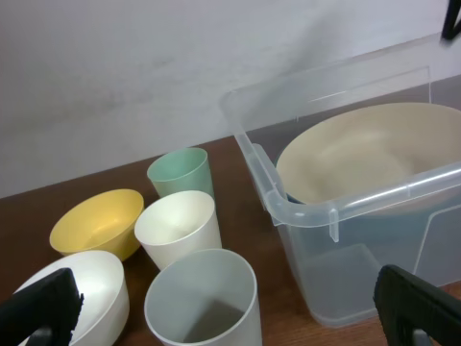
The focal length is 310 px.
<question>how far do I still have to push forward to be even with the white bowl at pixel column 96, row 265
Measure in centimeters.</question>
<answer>17.9 cm</answer>
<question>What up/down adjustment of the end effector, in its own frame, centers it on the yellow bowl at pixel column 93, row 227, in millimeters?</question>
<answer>183 mm down</answer>
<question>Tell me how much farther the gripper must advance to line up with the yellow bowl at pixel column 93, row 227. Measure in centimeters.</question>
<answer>28.2 cm</answer>
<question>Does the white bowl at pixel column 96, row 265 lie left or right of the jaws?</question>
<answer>Left</answer>
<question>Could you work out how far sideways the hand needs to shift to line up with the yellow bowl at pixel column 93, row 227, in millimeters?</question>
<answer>190 mm left</answer>
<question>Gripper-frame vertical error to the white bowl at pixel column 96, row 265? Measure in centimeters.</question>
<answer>15.8 cm down</answer>
